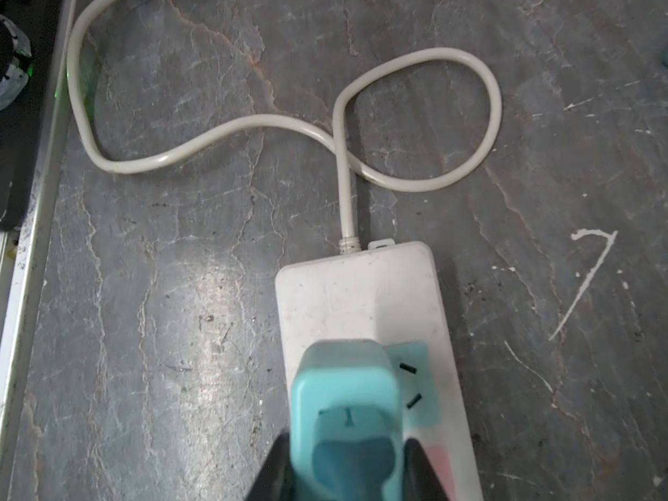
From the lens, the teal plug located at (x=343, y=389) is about 8.1 cm away.
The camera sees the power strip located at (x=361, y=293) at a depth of 17.1 cm.
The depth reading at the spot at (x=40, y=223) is 23.1 cm.
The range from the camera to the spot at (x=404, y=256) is 17.3 cm.
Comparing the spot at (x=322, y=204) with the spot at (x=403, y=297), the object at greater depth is the spot at (x=322, y=204).
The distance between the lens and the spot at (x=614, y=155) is 20.3 cm.
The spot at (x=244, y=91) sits 23.6 cm from the camera.
